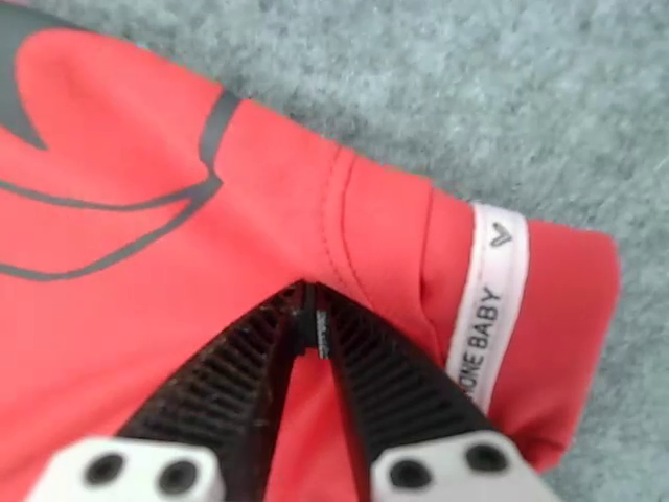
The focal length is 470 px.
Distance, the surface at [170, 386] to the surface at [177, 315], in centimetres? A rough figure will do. Close to 3 cm.
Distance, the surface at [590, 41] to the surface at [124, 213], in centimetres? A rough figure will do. Close to 11 cm.
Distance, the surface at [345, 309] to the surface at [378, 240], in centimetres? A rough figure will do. Close to 2 cm.
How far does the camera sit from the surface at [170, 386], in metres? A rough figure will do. It's 0.09 m away.
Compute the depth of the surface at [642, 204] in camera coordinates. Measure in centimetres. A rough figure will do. Maybe 12 cm.
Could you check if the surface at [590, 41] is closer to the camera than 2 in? No
